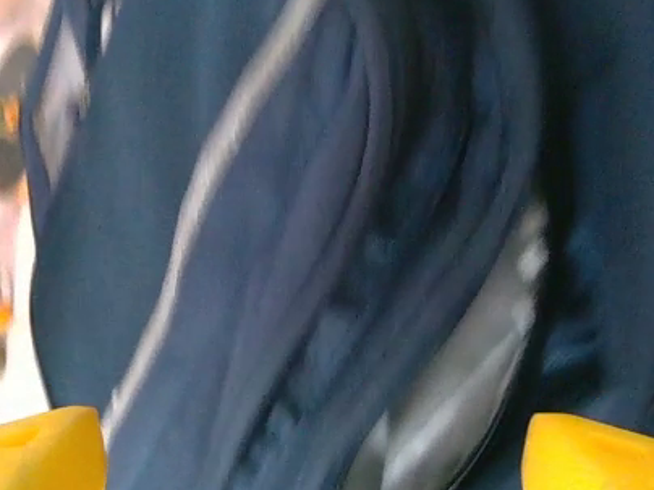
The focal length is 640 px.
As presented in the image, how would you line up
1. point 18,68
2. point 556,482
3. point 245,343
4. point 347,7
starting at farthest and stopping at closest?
point 18,68
point 245,343
point 347,7
point 556,482

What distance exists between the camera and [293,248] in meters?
0.156

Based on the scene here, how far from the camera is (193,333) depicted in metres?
0.186

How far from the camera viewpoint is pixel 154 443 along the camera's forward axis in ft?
0.696

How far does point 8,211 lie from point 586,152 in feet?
1.921

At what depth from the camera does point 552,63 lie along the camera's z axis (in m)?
0.195

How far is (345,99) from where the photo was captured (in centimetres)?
14.2

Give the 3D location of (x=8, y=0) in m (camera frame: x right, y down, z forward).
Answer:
(-0.332, -0.255, 0.635)

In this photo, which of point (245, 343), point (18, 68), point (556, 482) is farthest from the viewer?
point (18, 68)

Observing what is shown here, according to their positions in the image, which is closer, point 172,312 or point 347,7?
point 347,7

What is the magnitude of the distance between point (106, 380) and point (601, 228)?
19.2cm

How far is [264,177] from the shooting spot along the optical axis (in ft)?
0.524

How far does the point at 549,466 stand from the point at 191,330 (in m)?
0.120

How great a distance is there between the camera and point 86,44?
0.340 m

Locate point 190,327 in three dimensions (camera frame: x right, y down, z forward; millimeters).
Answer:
(-40, 24, 186)

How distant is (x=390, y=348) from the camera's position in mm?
163

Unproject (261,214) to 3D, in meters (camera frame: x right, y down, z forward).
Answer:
(-0.017, -0.008, 0.162)

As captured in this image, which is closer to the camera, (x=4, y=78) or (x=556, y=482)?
(x=556, y=482)

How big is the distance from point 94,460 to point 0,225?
0.625 m

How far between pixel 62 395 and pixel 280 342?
0.169 m

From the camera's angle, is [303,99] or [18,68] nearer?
[303,99]

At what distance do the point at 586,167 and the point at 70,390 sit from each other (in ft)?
0.751

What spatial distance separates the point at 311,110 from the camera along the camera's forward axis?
149mm
